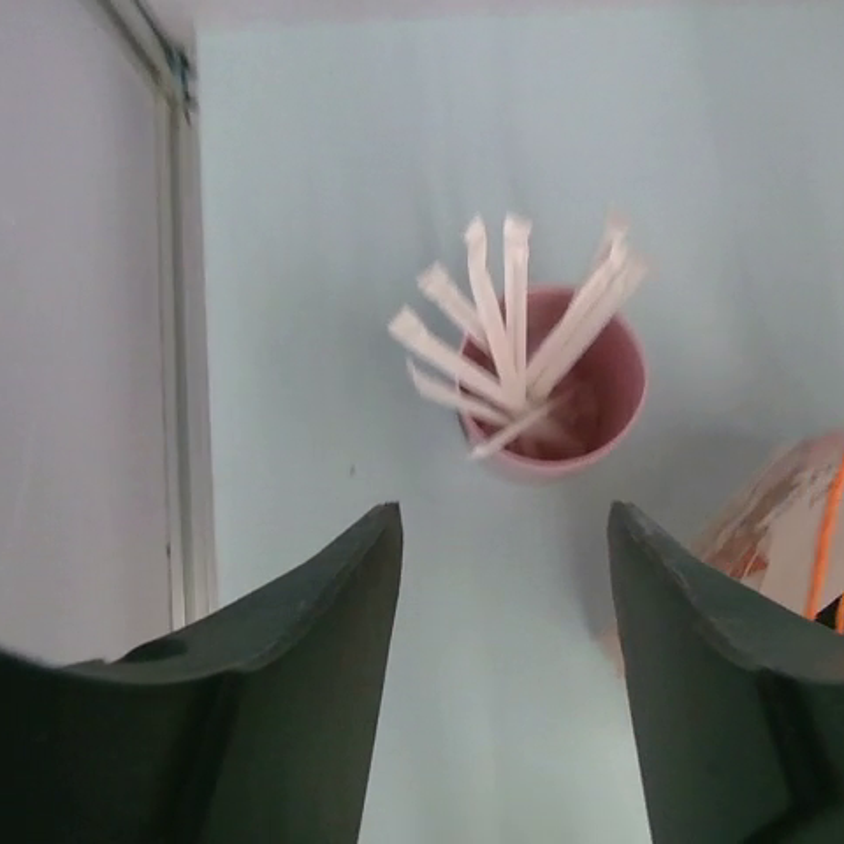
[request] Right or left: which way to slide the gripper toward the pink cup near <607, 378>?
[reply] Right.
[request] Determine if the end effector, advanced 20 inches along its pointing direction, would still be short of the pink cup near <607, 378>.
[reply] No.
